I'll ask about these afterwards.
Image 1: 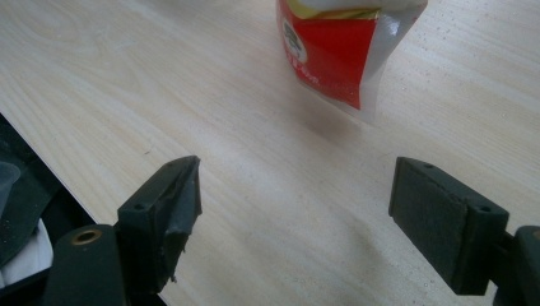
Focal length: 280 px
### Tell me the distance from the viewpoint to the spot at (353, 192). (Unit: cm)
13.1

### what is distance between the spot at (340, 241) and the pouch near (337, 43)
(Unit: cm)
8.2

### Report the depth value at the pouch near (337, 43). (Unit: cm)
10.7

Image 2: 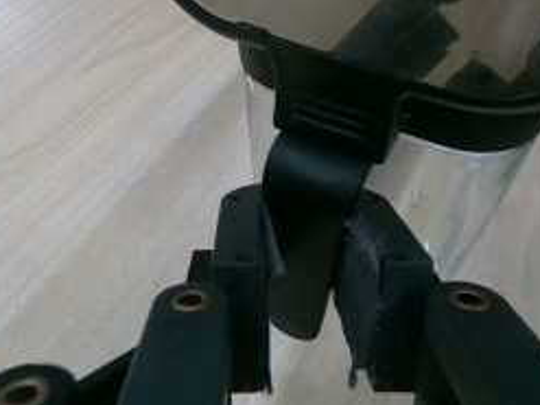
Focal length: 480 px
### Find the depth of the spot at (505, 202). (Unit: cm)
17.3

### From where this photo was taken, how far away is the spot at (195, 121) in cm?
20.4

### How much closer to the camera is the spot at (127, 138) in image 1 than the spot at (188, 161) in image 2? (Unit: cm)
3.9

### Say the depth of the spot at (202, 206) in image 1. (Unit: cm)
13.0

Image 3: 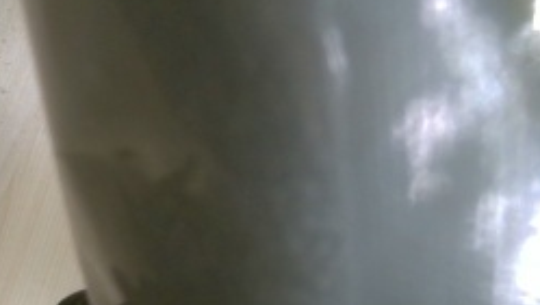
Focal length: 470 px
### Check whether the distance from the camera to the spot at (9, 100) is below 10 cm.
no

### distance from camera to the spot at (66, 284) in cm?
36.8

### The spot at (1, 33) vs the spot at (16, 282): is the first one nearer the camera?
yes

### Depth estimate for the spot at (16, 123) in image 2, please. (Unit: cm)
20.6

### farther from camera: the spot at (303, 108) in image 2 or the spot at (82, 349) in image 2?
spot at (82, 349) in image 2

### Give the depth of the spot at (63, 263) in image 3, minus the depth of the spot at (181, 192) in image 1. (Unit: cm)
27.6

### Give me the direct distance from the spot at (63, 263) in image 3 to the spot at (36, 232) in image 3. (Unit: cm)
6.8

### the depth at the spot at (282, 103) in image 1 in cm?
15.9

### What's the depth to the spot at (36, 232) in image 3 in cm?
29.6

